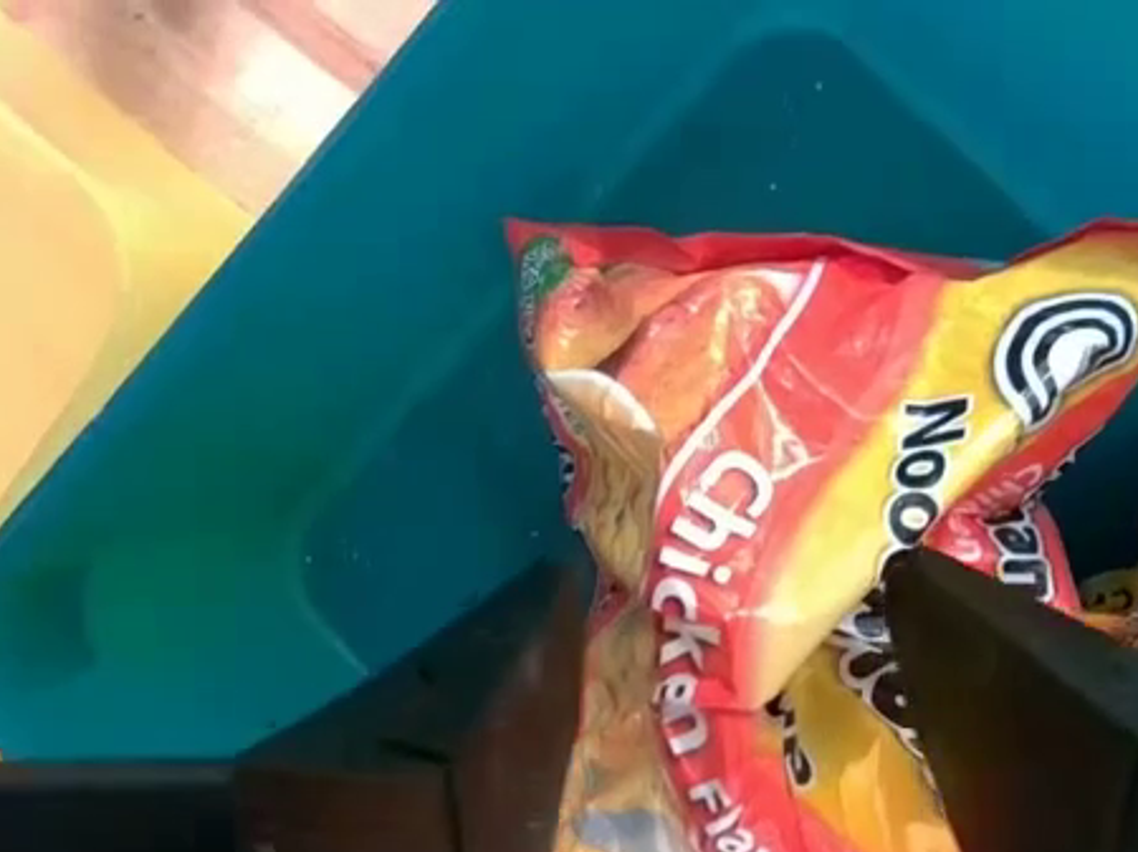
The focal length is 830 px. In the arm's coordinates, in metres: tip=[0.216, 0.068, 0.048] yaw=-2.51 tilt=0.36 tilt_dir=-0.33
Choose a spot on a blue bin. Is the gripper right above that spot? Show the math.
Blue bin: at (251, 557)
Spot straight below the gripper: (756, 591)
Offset right in the image ≈ -0.112 m
Offset up in the image ≈ -0.009 m (measured parallel to the ground, though from here the point appears above the landing spot)
Image right, in the arm's axes = (cos(yaw), sin(yaw)) = (cos(-2.51), sin(-2.51)) = (-0.807, -0.590)
Image up, in the arm's axes = (-sin(yaw), cos(yaw)) = (0.590, -0.807)
Move = offset right * image right + offset up * image up = -0.112 * (-0.807, -0.590) + (-0.009) * (0.590, -0.807) = (0.085, 0.073) m
Target = tip + move = (0.216, 0.068) + (0.085, 0.073) = (0.301, 0.141) m
Distance to move = sqrt(0.085^2 + 0.073^2) = 0.112 m
Lined up (within 0.02 m)? 0.112 >= 0.02, so no
